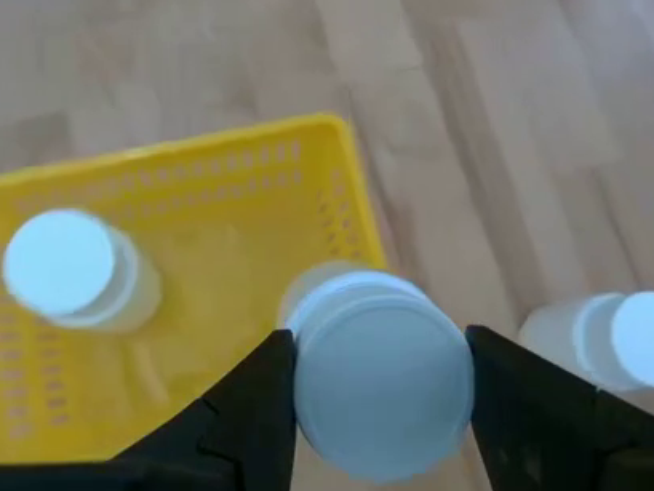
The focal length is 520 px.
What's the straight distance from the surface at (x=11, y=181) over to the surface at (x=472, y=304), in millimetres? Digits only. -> 204
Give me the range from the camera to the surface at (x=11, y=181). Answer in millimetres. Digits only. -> 181
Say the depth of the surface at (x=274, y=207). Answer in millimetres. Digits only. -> 248
